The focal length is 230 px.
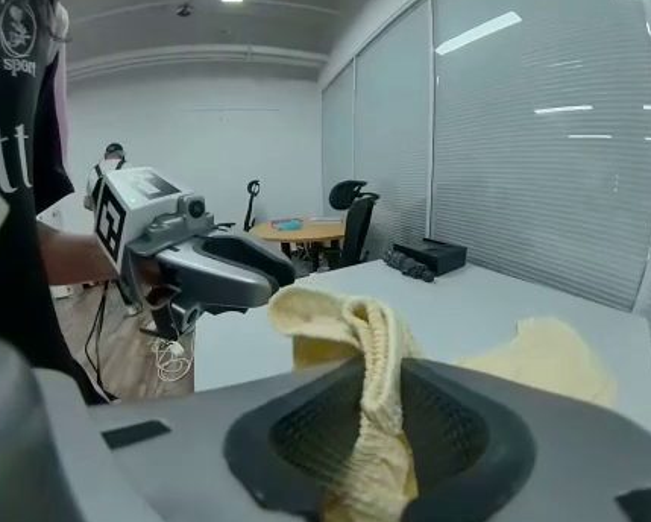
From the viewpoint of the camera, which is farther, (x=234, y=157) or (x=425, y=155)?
(x=234, y=157)

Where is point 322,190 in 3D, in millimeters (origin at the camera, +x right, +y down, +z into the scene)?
(-61, -905, 2923)

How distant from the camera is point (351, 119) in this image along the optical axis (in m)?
1.905

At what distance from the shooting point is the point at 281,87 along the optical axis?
252.7 centimetres

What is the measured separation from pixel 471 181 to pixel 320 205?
7.403 feet

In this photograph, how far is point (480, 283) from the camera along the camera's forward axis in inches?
26.21

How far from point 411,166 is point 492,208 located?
0.616 m

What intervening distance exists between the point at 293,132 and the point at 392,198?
74.38 inches

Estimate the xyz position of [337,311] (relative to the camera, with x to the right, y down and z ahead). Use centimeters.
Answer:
(0.7, 3.1, 14.2)

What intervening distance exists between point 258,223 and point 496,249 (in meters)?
2.685

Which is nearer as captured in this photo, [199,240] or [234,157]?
[199,240]

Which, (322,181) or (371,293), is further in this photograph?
(322,181)

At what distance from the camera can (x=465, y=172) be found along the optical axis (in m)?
0.892

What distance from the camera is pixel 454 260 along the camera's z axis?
78.0cm

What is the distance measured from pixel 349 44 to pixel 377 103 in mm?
953

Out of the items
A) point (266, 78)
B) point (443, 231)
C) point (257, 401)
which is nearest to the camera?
point (257, 401)

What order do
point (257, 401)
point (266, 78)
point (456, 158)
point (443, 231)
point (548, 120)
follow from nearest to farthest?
point (257, 401), point (548, 120), point (456, 158), point (443, 231), point (266, 78)

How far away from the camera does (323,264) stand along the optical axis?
7.299ft

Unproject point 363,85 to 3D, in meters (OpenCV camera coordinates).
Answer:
(0.243, -1.480, 1.619)

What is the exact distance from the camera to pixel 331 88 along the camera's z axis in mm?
2233

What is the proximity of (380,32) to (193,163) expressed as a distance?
2.479 meters

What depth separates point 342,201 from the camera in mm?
1120

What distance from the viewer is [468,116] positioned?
2.611 ft
